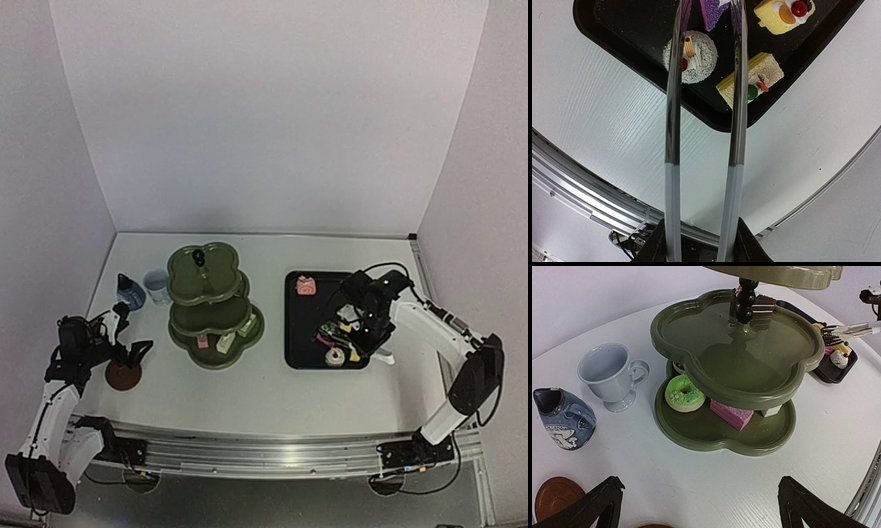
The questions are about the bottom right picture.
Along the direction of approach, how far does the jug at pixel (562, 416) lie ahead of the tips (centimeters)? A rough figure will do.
12
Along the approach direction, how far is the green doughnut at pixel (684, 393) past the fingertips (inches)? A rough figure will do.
9
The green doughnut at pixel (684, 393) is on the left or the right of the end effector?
left
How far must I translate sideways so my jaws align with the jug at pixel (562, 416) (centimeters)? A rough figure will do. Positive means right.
-20
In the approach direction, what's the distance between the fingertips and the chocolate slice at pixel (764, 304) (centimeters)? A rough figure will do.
23
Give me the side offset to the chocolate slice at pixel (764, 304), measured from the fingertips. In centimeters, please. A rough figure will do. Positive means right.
10
